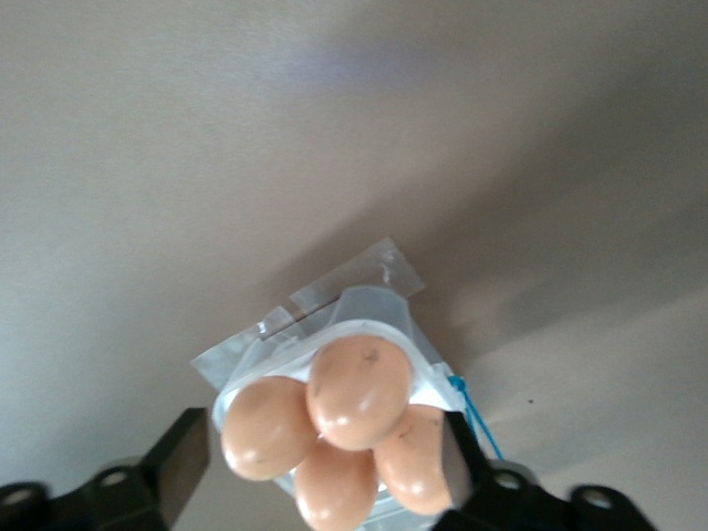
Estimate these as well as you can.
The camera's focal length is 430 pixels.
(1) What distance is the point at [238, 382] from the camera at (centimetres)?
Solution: It's about 18.1 centimeters away.
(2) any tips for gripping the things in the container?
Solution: Use a light, force-limited grip and move slowly, since eggs would crack easily.
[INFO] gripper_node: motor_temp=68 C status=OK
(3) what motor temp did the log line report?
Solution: 68 C
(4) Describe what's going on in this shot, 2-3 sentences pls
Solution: A clear or whitish plastic container holding several brown eggs sits near the bottom of the frame, with black gripper fingers on either side. There's clear tape or film behind it and a bit of blue cord at its right. The surface around it is plain and pale, with a soft shadow running off to the upper right.
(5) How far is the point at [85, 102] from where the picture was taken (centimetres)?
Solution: Somewhere near 17.2 centimeters.
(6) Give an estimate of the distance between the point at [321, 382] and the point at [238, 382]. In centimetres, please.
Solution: It's about 4.7 centimeters.
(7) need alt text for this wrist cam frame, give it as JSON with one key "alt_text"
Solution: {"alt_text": "Brown eggs piled in a translucent plastic container between two black gripper fingers, on a plain pale surface"}
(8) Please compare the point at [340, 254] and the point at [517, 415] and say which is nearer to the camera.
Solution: That would be the point at [340, 254].
